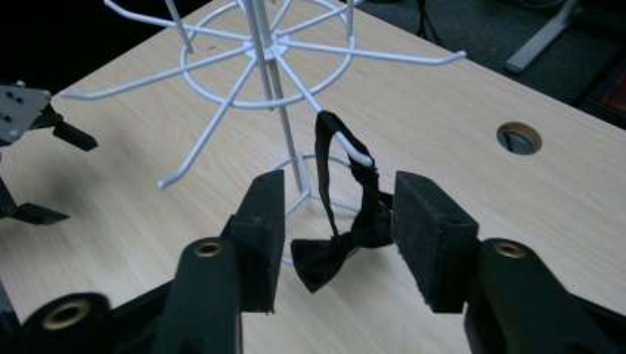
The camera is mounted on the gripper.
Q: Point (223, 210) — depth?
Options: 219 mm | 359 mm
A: 359 mm
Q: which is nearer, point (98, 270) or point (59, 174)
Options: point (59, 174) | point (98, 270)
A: point (98, 270)
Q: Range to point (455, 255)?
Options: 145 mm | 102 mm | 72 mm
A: 72 mm
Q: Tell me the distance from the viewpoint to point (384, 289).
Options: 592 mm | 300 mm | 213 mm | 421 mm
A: 300 mm
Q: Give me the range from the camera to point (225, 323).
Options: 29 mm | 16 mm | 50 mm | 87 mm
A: 50 mm
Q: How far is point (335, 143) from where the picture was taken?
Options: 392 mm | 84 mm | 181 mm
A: 392 mm
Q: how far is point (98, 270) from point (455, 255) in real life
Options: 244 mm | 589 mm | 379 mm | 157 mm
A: 379 mm
